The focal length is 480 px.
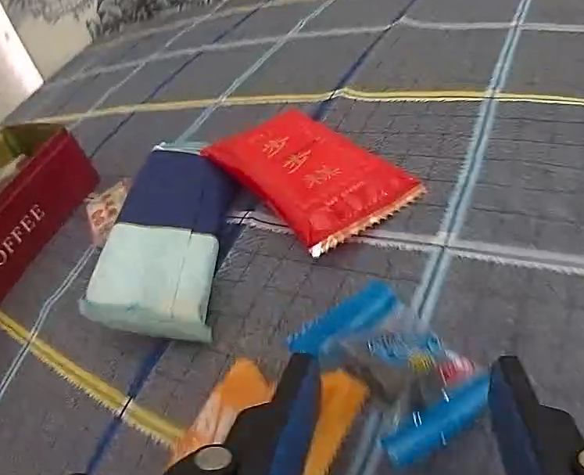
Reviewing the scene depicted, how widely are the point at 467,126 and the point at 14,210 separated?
289 mm

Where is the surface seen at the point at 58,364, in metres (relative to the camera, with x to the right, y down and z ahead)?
(-0.124, 0.063, 0.222)

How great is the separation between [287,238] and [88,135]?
0.30 metres

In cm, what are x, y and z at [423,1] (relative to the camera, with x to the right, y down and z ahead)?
(10.8, -21.2, 38.1)

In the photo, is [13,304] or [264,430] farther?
[13,304]

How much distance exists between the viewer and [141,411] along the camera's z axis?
0.18 m

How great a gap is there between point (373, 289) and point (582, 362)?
0.08m

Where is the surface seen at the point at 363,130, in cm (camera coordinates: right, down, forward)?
(3.9, -5.9, 26.1)

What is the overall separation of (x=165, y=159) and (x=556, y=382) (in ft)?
0.71

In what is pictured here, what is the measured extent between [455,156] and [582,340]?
0.11m

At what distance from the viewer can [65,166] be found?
31.6cm

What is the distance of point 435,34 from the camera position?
32.4cm

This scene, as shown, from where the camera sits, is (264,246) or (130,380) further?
(264,246)

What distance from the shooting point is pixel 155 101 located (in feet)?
1.35

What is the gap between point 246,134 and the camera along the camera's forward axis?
25.8 cm

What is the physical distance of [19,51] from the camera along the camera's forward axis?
3.531 feet

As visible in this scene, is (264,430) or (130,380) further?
(130,380)

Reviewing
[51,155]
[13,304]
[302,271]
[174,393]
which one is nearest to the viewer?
[174,393]

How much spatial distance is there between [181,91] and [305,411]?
36.3cm

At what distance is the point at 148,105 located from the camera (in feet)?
1.36

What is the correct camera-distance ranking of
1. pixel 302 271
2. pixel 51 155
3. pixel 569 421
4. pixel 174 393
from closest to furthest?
1. pixel 569 421
2. pixel 174 393
3. pixel 302 271
4. pixel 51 155

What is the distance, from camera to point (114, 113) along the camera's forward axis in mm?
438

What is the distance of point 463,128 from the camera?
23.2cm
